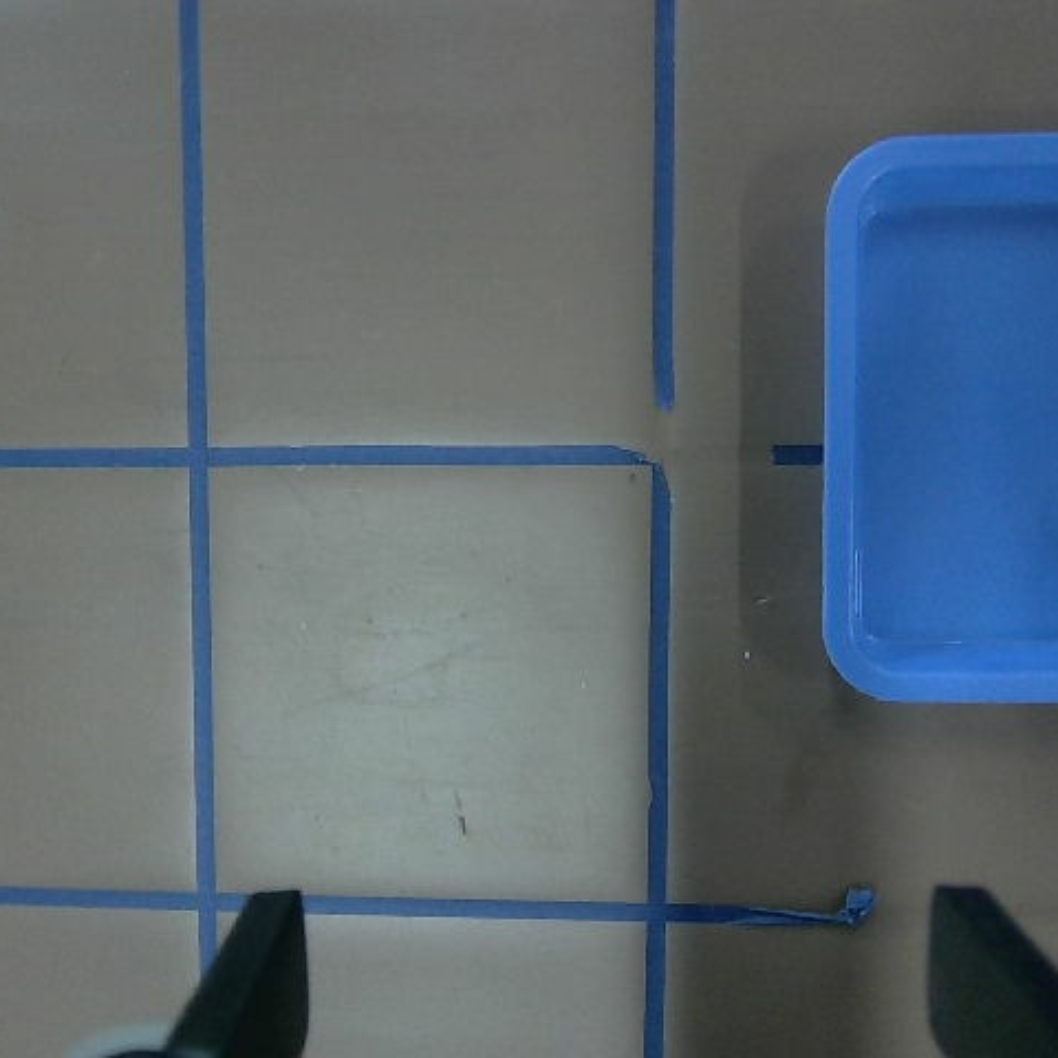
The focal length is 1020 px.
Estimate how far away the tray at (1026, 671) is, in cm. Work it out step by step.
Physical size ≈ 26.5 cm
Edges: (1032, 135), (1032, 702)
Size in pixels = 702 − 135 = 567 px
Depth = focal length × physical size ÷ size in pixels = 1020 × 26.5 ÷ 567 = 47.7 cm
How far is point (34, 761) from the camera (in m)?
0.56
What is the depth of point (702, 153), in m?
0.51
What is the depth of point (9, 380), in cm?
54.1
